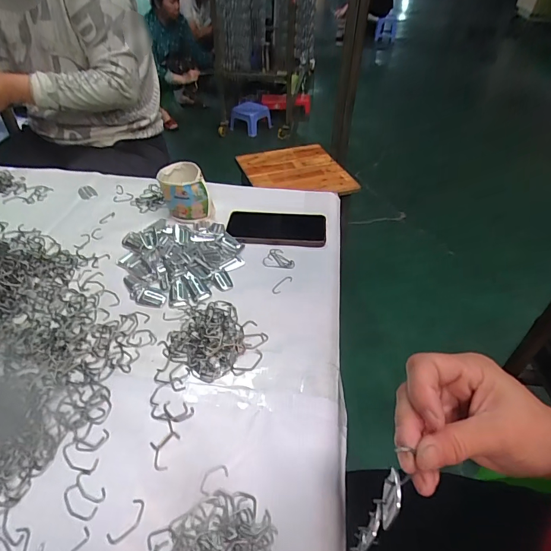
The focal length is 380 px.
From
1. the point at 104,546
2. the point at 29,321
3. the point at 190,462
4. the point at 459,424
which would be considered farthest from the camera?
the point at 29,321

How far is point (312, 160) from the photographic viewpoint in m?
1.222

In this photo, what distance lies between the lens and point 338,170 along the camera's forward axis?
115.0 centimetres

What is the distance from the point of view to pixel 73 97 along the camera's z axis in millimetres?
811

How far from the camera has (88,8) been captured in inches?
30.16

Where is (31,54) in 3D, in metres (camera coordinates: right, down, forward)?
(-0.539, -0.486, 0.844)

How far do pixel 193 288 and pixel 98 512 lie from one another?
0.285m

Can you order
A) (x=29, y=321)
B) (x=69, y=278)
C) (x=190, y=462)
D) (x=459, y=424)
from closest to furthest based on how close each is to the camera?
(x=459, y=424)
(x=190, y=462)
(x=29, y=321)
(x=69, y=278)

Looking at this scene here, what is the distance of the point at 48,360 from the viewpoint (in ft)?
1.515

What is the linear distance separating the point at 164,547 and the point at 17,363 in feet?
0.922

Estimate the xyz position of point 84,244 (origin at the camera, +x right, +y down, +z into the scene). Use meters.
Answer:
(-0.314, -0.050, 0.630)

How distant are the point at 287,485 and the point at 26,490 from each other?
24.8 centimetres

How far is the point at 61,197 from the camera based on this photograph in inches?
29.29

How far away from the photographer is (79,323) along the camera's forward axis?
0.509 metres

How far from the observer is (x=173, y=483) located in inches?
14.48

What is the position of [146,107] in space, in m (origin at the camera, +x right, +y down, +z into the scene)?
(-0.335, -0.437, 0.997)

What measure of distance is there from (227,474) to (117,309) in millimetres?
272

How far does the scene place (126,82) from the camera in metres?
0.836

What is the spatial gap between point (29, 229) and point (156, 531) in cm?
54.3

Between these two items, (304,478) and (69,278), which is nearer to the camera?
(304,478)

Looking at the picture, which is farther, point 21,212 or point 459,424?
point 21,212

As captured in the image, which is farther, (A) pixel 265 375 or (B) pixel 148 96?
(B) pixel 148 96

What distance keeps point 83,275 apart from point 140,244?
9.6 cm
